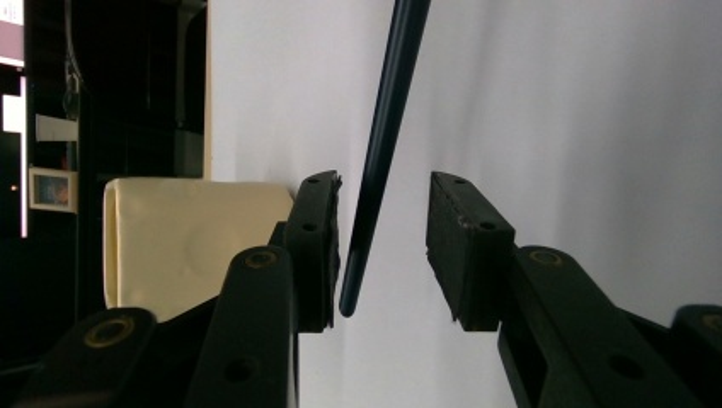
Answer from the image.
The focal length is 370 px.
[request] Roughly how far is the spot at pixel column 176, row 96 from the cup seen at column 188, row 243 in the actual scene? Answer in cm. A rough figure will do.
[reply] Around 108 cm
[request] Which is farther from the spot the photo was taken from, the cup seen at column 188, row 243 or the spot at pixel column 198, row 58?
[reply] The spot at pixel column 198, row 58
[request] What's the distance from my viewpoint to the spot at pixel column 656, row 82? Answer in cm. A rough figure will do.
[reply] Around 11 cm
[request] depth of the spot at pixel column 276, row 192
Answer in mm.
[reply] Around 250 mm
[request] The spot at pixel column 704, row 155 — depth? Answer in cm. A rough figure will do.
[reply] Around 10 cm
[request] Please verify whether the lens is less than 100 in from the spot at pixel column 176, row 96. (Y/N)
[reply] Y
